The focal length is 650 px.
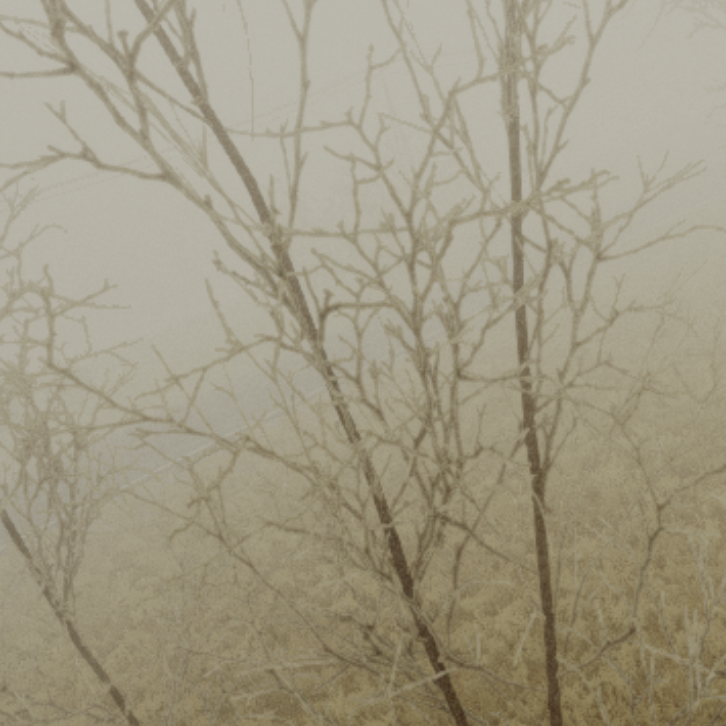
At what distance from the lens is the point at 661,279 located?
824 inches

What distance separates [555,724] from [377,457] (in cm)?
1067

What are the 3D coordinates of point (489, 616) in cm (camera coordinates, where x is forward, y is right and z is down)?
(995, 195, 379)

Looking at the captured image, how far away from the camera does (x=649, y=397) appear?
14.3 meters

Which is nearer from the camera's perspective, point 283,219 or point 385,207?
point 385,207

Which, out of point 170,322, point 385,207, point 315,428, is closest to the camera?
point 315,428

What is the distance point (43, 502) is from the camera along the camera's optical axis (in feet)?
74.6

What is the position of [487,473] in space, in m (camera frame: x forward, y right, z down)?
(13.86, 2.70, 2.32)

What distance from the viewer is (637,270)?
23309 mm

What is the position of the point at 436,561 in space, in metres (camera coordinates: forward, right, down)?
(11.94, 1.38, 3.54)

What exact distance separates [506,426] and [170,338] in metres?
32.0

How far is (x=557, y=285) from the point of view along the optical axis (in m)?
26.0

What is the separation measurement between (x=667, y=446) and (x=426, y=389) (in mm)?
9814

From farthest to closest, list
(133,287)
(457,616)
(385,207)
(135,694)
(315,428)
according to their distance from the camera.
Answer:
(133,287), (385,207), (315,428), (135,694), (457,616)

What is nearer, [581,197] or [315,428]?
[315,428]

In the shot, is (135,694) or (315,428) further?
(315,428)

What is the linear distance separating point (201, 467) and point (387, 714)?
13.5 m

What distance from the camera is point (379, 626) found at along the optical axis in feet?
34.7

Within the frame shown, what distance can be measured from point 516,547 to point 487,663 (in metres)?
2.38

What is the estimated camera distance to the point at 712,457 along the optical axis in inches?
432

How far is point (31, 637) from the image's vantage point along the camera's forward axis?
14487 mm
